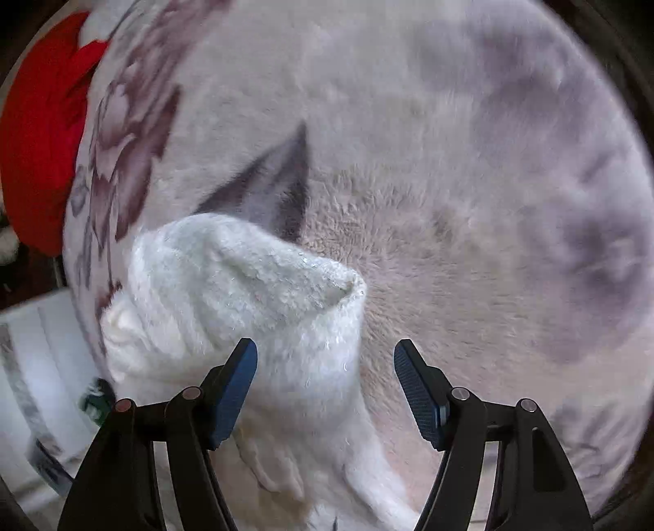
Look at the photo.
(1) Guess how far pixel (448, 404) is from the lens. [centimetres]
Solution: 6.5 centimetres
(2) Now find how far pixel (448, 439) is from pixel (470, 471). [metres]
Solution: 0.016 metres
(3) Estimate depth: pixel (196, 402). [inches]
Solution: 2.7 inches
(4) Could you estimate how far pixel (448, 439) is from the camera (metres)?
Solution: 0.056 metres
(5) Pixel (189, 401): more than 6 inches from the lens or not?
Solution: No
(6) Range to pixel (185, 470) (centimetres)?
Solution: 4.2 centimetres
